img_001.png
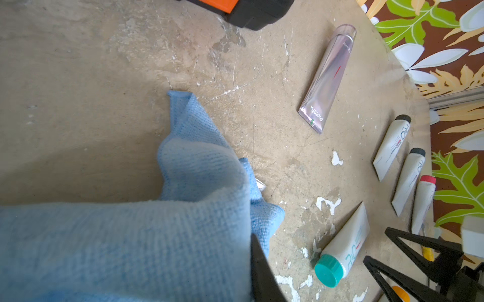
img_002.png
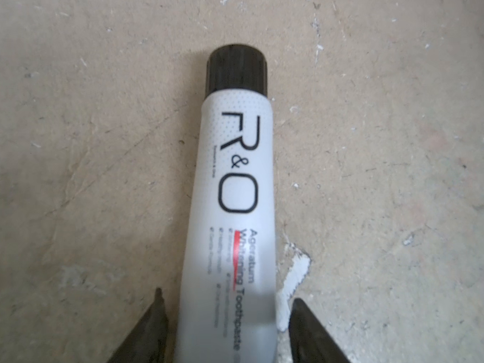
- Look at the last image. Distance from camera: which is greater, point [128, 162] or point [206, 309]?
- Point [128, 162] sits farther back.
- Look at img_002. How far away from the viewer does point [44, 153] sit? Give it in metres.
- Point [44, 153] sits about 0.10 meters away.
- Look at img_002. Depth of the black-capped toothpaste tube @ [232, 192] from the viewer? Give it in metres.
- Roughly 0.09 meters.
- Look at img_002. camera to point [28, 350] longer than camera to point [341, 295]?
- No
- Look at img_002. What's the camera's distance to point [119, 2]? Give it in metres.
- Looks like 0.12 meters.
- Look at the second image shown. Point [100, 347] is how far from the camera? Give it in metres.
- Looks like 0.09 meters.
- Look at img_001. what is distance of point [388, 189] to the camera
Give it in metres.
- Estimated at 0.36 meters.
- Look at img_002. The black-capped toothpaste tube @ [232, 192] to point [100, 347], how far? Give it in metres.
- It's about 0.08 meters.
